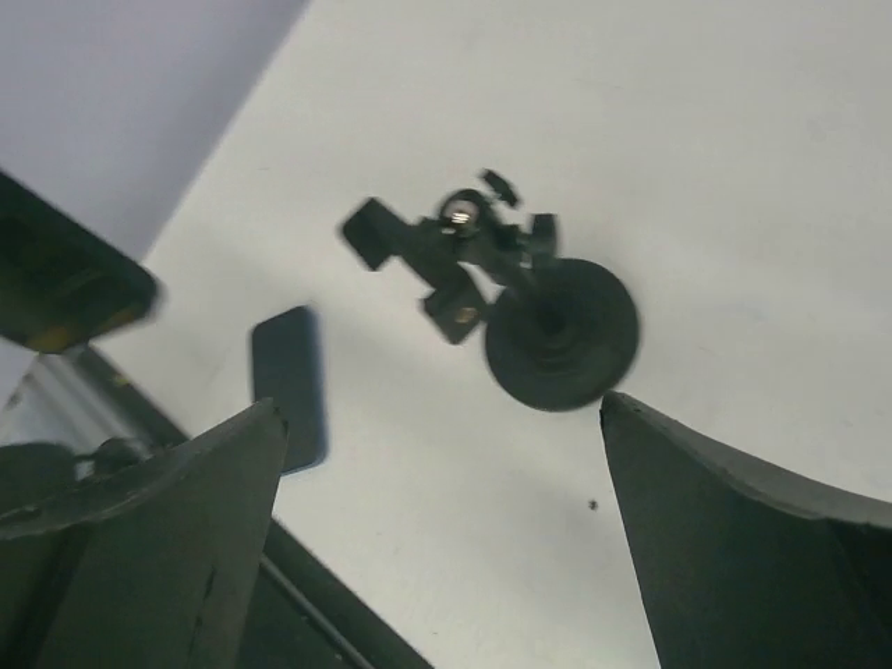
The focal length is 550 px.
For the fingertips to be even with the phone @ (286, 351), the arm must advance 22 centimeters.
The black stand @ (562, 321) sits 25 centimeters from the gripper's fingertips.
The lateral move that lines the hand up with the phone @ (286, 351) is 14 centimeters left.
